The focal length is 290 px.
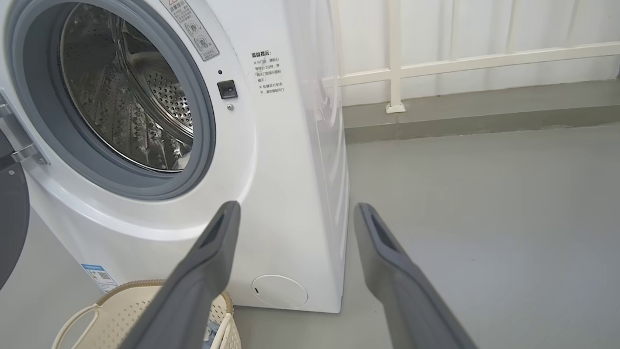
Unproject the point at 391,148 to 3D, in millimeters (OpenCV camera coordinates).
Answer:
(295, -94, 1064)

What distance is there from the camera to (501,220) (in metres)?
0.703

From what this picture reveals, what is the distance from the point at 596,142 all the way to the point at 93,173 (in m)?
1.318

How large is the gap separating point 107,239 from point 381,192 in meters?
0.695

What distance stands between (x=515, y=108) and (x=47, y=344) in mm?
1492

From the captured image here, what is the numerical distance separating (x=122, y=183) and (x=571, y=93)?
140.5 centimetres

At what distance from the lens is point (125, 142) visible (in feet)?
1.796

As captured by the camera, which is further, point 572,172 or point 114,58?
point 572,172

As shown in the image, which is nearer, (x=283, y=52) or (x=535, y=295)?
(x=283, y=52)

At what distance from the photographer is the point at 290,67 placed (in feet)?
0.989

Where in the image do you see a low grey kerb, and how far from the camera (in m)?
[499,111], 1.007 m

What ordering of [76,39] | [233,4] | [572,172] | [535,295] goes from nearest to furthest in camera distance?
[233,4] → [76,39] → [535,295] → [572,172]

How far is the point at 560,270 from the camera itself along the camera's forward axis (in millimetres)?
576

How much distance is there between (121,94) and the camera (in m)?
0.575

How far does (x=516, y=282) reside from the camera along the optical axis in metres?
0.572

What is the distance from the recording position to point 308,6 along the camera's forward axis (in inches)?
13.76

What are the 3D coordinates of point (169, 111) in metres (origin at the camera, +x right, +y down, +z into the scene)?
(-0.336, -0.150, 0.656)

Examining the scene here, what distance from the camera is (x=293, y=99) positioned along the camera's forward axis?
1.053 feet
